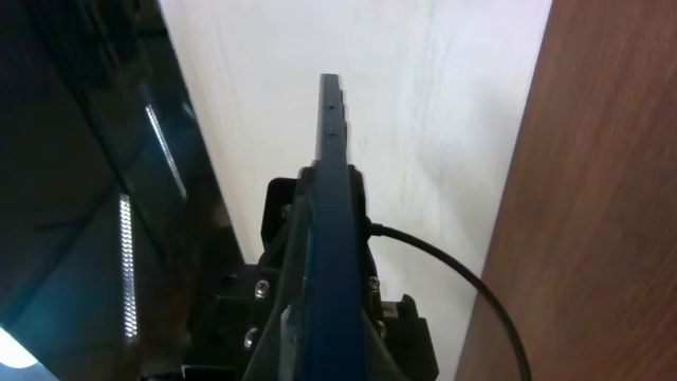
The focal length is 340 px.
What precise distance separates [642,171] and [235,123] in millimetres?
381

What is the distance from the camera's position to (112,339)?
7.068ft

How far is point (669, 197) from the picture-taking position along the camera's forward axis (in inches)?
10.16

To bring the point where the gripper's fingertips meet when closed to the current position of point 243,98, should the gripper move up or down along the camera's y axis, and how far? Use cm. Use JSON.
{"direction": "up", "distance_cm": 13.2}

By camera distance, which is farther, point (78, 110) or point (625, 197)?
point (78, 110)

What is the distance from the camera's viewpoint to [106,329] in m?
2.10

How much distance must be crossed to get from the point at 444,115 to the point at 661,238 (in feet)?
0.74

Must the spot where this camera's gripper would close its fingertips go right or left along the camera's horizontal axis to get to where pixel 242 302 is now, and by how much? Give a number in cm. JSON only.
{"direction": "left", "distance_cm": 4.1}

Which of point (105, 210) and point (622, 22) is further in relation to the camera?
point (105, 210)

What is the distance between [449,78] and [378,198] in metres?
0.17

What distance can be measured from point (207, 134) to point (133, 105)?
1.69m

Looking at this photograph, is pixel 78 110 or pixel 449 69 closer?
pixel 449 69

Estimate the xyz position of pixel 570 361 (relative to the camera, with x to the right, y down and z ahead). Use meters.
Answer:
(0.270, 0.197, 0.390)

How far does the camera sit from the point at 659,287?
275 mm

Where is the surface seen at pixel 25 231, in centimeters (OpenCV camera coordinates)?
(-136.3, 18.3, 149.8)

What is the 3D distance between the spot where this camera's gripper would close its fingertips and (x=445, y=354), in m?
0.73

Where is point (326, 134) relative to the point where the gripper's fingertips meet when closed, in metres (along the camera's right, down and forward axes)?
(-0.003, -0.054, 0.023)

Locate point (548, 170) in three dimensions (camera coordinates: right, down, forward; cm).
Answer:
(24.1, -2.1, 38.7)

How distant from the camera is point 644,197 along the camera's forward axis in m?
0.28

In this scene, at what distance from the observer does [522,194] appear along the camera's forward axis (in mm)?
442

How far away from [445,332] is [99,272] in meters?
2.15

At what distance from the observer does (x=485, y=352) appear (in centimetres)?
61.2

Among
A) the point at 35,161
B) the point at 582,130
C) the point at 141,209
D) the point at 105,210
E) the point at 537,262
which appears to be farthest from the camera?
the point at 141,209

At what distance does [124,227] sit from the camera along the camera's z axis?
88.60 inches

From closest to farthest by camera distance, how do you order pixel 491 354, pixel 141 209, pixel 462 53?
1. pixel 462 53
2. pixel 491 354
3. pixel 141 209

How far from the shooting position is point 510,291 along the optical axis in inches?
19.73

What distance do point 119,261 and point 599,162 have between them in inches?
102.51
